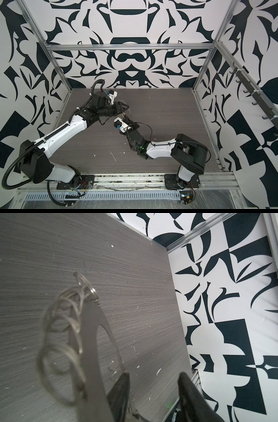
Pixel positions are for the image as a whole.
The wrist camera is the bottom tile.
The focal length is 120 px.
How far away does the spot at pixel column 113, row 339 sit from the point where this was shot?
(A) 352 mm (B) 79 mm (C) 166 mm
(A)

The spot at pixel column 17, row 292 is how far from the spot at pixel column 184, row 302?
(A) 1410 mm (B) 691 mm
(B)

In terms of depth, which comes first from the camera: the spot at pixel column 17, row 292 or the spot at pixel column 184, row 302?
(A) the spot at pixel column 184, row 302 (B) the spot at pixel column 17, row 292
(B)

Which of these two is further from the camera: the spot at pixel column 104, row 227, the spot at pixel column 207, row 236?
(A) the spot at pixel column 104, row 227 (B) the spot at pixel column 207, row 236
(B)

